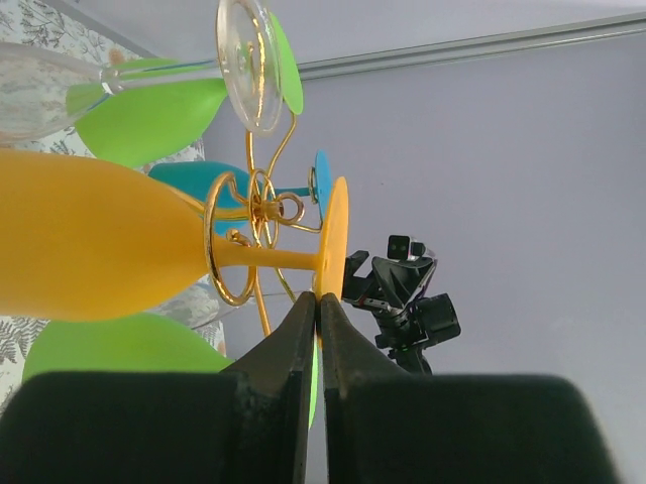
Which would the camera see as farther away: the surface at 203,250 or the surface at 604,279? Answer: surface at 604,279
Which would the camera see as farther away: the surface at 474,165 or the surface at 305,36? Answer: surface at 474,165
Which would the camera see as farther away: the surface at 203,43 or the surface at 502,230? Answer: surface at 502,230
What is the distance between the camera and the surface at 252,310 (meters)? Just the number. Answer: 0.936
